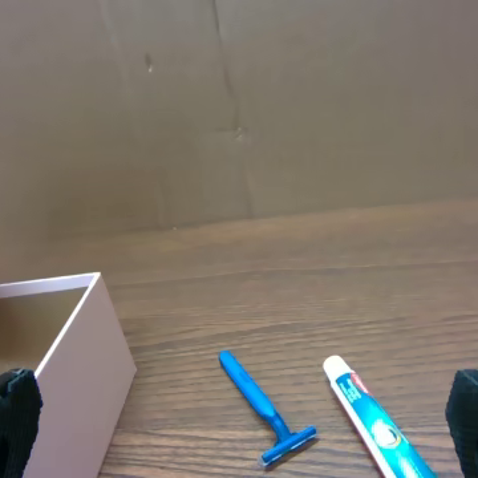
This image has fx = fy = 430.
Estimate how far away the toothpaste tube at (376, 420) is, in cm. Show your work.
Physical span ~ 2.1 cm
Opposite edges: (359, 433), (386, 413)
Span in the image = sqrt((386 - 359)**2 + (433 - 413)**2) = 34 px
Distance = focal length * physical span / span in the image = 430 * 2.1 / 34 = 26.6 cm
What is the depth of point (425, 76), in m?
0.528
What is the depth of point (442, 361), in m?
0.333
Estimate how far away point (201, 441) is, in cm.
30.6
